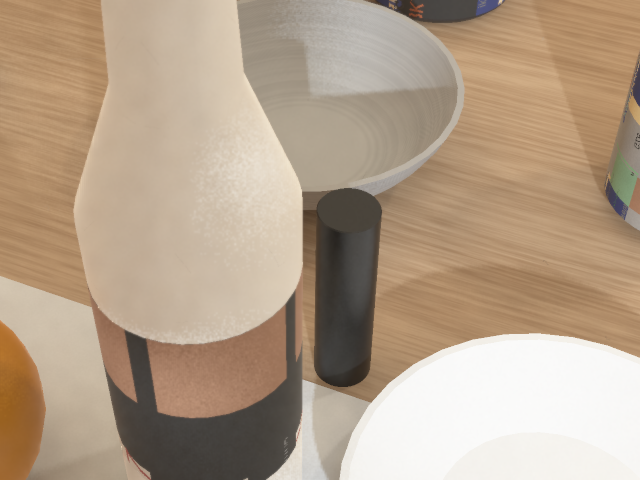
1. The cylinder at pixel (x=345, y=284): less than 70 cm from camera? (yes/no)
yes
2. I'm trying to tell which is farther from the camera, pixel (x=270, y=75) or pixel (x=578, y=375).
pixel (x=270, y=75)
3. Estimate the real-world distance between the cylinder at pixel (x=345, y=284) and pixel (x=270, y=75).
approx. 19.0 cm
